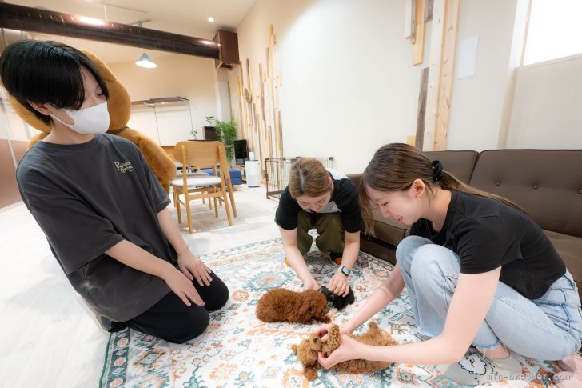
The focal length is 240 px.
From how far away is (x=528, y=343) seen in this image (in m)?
0.68

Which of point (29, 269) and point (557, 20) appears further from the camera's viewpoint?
point (29, 269)

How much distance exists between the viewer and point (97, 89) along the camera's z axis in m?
0.91

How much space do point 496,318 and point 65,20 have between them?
253 inches

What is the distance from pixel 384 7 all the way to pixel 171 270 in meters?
2.66

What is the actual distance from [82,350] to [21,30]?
5557mm

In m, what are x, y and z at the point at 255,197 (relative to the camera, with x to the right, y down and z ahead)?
(-0.61, 0.05, 4.10)

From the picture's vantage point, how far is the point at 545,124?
1432 millimetres

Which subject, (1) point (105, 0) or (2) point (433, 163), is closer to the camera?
(2) point (433, 163)

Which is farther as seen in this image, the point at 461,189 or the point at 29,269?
the point at 29,269

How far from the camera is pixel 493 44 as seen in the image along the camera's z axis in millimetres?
1529

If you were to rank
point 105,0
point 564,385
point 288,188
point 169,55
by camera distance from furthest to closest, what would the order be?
point 169,55 > point 105,0 > point 288,188 > point 564,385

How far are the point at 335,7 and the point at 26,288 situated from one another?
12.1 ft

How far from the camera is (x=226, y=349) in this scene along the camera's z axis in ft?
3.25

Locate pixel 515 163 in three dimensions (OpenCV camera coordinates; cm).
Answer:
(124, -17, 133)

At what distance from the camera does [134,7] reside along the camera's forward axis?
4.52 m

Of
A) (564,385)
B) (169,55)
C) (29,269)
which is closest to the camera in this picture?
(564,385)

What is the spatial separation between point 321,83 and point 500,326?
122 inches

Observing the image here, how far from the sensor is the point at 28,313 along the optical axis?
129 cm

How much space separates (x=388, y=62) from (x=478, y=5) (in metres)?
0.72

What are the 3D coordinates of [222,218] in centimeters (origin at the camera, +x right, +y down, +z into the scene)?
(-82, 30, 288)

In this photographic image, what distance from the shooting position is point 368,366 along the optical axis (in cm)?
82

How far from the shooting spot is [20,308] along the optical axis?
1.34 metres
